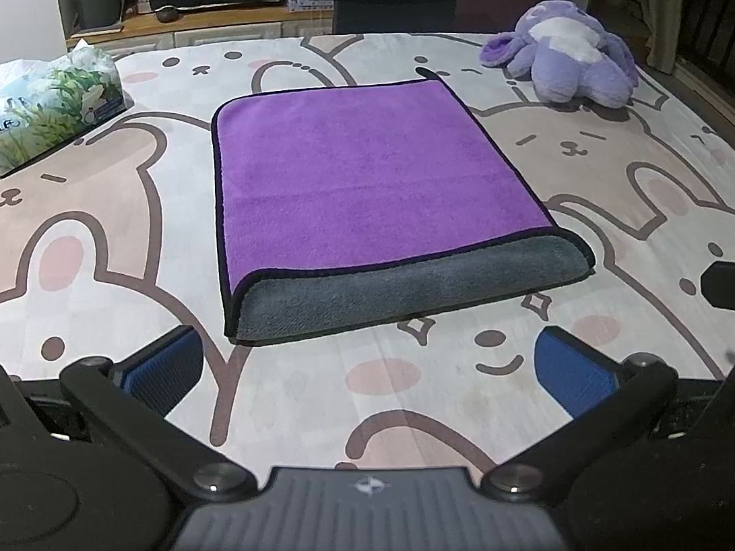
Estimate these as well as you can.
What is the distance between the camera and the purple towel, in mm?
465
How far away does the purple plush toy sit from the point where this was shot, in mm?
618
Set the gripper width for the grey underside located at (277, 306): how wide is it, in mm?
40
